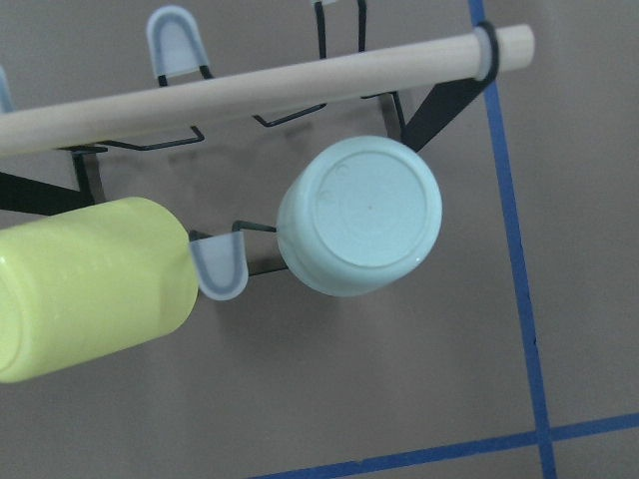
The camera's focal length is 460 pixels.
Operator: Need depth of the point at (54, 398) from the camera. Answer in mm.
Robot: 334 mm
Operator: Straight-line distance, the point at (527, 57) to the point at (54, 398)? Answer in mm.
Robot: 362 mm
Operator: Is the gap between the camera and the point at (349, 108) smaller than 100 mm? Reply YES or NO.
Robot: NO
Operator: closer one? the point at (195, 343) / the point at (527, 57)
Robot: the point at (527, 57)
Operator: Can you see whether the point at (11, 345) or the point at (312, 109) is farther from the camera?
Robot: the point at (312, 109)
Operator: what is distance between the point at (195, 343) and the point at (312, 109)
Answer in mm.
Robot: 186 mm
